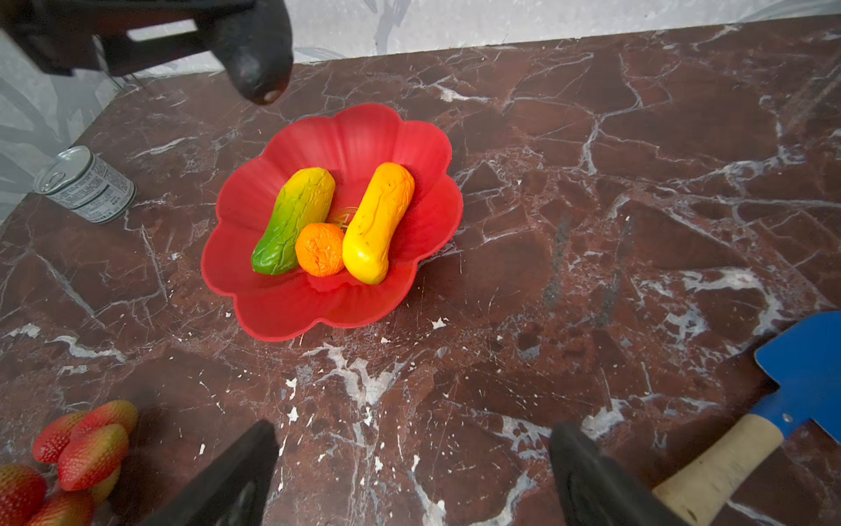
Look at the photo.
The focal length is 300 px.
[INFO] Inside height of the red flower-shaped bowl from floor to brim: 5cm
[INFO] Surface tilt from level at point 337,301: 42°
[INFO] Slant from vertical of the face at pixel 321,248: 53°
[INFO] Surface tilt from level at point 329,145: 51°
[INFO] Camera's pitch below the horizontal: 60°
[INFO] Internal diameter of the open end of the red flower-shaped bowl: 23cm
